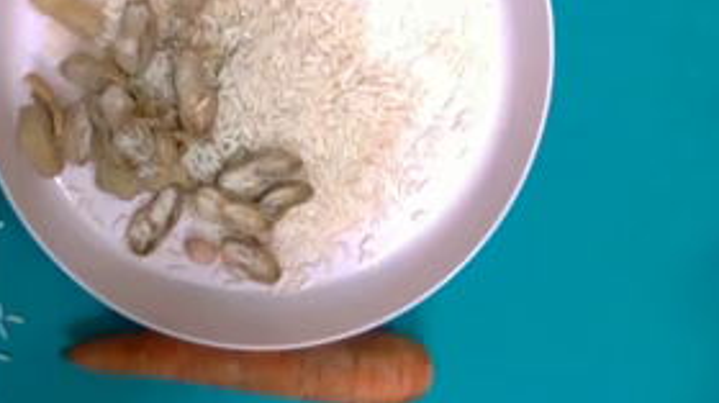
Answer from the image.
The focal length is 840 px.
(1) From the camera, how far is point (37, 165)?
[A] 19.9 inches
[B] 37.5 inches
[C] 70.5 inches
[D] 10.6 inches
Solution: D
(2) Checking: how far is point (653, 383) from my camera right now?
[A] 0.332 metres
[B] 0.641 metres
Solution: A
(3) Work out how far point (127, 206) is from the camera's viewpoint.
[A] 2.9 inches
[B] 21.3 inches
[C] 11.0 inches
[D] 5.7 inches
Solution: C
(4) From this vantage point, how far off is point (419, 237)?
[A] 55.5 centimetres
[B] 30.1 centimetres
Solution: B
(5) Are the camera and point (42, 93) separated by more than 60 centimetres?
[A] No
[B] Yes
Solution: A
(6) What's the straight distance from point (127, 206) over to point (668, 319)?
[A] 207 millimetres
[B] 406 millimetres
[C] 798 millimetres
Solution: A
